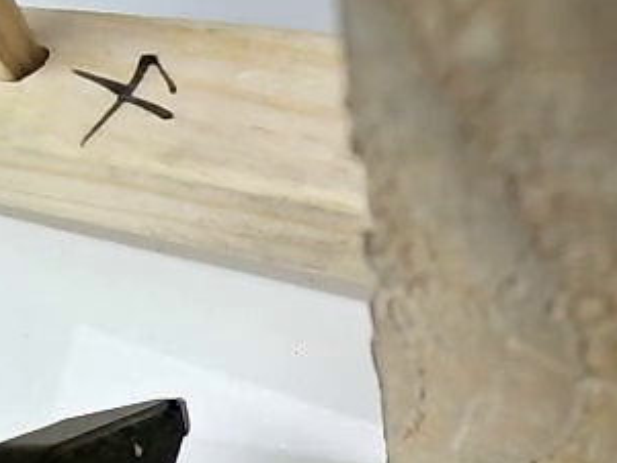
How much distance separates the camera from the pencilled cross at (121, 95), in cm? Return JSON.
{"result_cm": 13.0}
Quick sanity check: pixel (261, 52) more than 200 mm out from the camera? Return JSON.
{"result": false}
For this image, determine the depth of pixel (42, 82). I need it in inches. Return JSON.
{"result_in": 5.3}
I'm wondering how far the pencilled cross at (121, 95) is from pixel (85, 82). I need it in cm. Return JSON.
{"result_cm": 0.8}
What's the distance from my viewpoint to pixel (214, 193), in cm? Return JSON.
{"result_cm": 11.4}
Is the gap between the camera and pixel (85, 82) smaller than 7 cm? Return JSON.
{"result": false}
